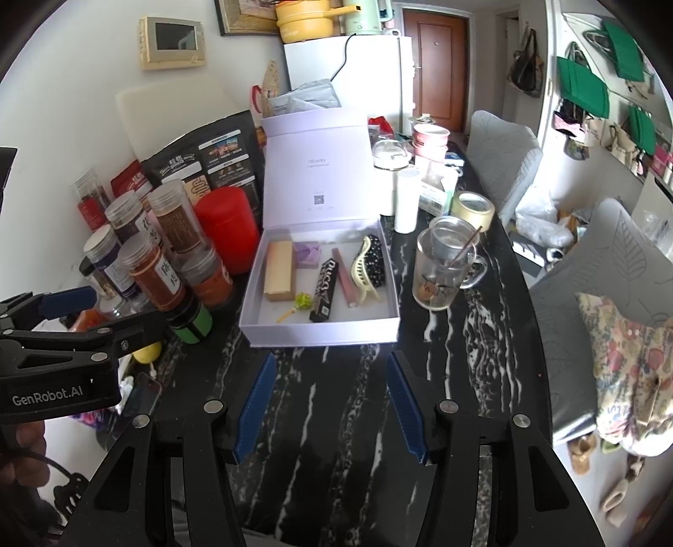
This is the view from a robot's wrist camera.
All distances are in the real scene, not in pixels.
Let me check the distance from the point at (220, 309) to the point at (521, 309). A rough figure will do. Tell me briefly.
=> Straight line: 55 centimeters.
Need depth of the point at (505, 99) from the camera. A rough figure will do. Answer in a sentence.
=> That's 180 centimeters.
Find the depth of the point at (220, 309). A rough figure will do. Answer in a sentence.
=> I'd estimate 44 centimeters.
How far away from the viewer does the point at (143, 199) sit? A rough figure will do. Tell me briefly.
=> 40 centimeters from the camera.
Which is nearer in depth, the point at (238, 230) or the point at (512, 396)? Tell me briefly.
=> the point at (512, 396)
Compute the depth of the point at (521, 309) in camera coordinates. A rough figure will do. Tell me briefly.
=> Somewhere near 37 centimeters.
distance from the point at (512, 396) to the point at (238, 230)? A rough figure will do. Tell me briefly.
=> Around 52 centimeters, point to point.
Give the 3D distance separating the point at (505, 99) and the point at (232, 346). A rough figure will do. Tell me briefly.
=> Approximately 331 centimeters.
